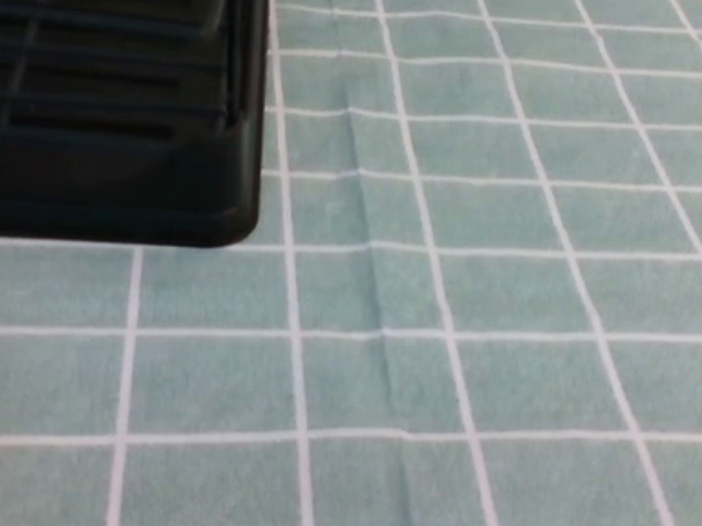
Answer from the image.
Relative to the camera, is the point at (562, 185) farther off than the point at (457, 422)? (Y/N)
Answer:
Y
How far into the scene is the point at (202, 167), counting from the camera? Tell me briefly.
Answer:
Looks like 34.7 cm.
Distance from camera to the point at (472, 499): does it exceed 20 cm? (Y/N)
Answer:
Y
Would you say the point at (651, 450) or the point at (392, 117) is farther from the camera? Tell me briefly.
Answer:
That's the point at (392, 117).
Estimate how far from the lens the point at (388, 251) is. Tell me briefly.
Answer:
37.7 cm, roughly.
